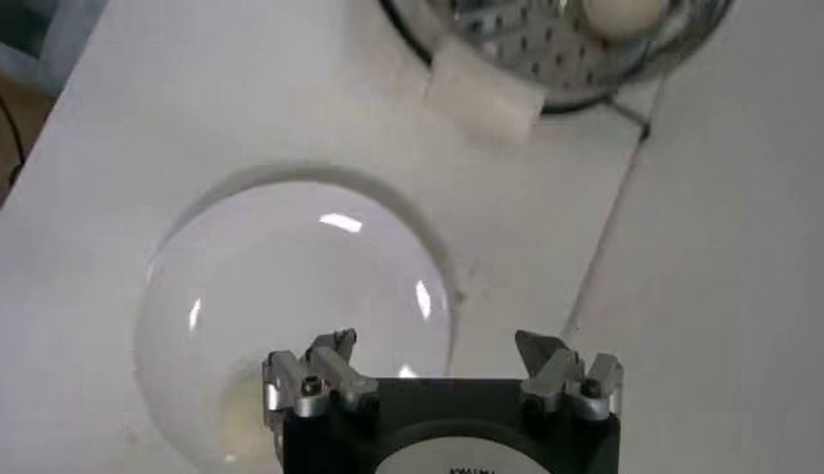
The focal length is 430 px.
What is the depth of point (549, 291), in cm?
52.2
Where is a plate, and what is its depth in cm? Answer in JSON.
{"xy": [299, 262], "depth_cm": 44.5}
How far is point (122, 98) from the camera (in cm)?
40.6
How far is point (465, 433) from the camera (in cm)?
13.8
